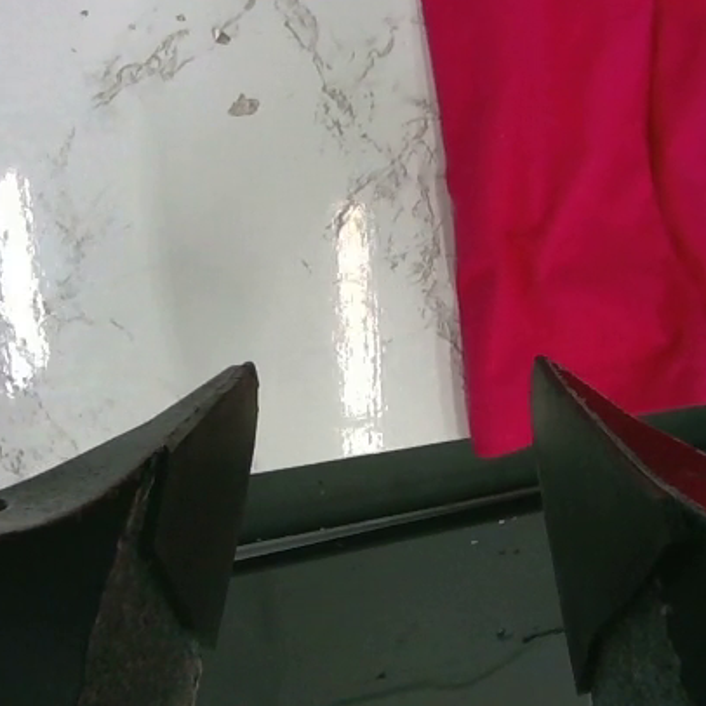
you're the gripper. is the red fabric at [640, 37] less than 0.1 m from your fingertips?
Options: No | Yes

No

